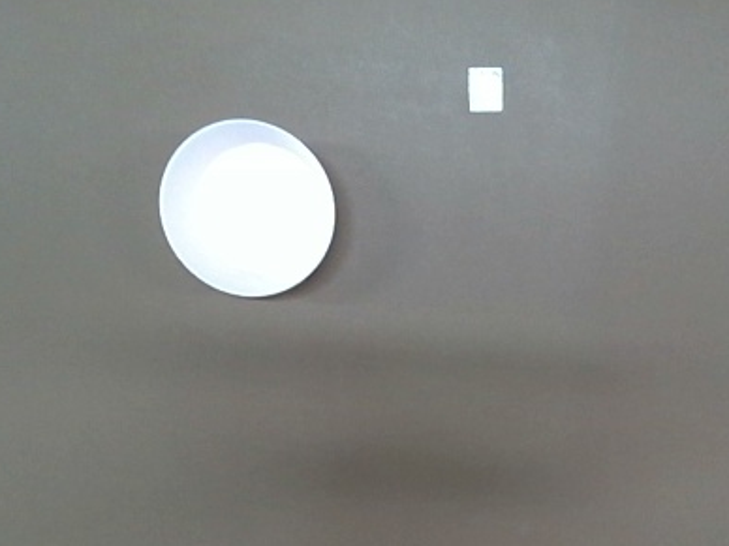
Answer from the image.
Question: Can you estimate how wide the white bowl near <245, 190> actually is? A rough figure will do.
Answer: 5 inches

